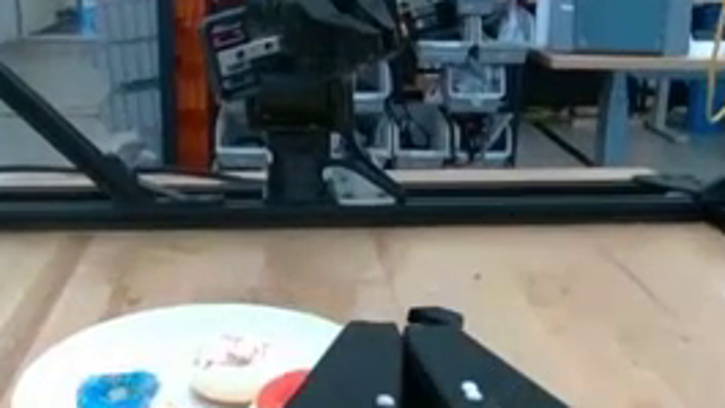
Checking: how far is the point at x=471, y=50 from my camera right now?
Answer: It's 2.06m away.
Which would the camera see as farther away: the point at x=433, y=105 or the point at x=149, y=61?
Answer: the point at x=149, y=61
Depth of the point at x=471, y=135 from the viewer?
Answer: I'd estimate 2.16m.
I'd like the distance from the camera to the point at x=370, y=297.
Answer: 0.60m or so.
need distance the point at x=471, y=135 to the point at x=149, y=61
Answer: Roughly 0.93m in a straight line.
